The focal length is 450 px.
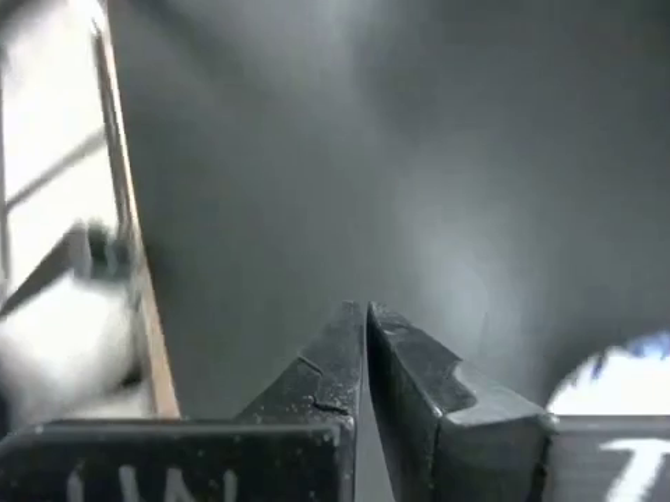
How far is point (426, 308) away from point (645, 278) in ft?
0.389

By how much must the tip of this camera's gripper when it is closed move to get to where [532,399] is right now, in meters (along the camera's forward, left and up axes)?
(0.140, -0.100, -0.063)

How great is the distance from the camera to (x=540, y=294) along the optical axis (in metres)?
0.259

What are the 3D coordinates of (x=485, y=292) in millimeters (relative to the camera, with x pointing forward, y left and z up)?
(273, -90, -25)

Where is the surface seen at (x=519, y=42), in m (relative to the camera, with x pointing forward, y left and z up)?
(0.299, -0.122, 0.138)

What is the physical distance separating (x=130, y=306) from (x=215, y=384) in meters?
0.122

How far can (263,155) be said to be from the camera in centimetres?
37.9

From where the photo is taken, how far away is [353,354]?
0.251 feet

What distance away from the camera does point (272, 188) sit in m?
0.366

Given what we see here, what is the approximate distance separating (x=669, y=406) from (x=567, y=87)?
0.188 metres

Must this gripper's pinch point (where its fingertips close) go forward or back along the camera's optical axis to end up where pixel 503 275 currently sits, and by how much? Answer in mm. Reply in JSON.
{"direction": "forward", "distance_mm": 162}

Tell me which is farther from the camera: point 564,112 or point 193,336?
point 193,336

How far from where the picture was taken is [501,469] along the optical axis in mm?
45

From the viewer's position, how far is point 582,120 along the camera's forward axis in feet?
0.887

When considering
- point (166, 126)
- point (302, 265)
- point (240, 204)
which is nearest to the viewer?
point (302, 265)

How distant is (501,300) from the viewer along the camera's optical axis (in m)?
0.268

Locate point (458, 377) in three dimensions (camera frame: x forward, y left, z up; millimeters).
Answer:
(69, -19, -19)

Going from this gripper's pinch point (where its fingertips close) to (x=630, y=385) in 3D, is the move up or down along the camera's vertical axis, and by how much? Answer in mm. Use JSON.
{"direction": "down", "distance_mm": 50}

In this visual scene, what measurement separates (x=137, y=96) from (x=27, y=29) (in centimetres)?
31.4

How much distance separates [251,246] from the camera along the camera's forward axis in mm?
361

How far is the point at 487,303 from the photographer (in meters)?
0.271

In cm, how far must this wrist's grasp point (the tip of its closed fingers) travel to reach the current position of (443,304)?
18.4

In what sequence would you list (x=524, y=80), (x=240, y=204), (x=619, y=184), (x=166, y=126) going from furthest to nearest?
(x=166, y=126), (x=240, y=204), (x=524, y=80), (x=619, y=184)

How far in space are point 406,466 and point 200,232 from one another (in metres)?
0.346

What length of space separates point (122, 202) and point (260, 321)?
0.707 ft

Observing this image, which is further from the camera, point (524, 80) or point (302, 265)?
point (302, 265)

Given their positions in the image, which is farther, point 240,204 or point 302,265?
point 240,204
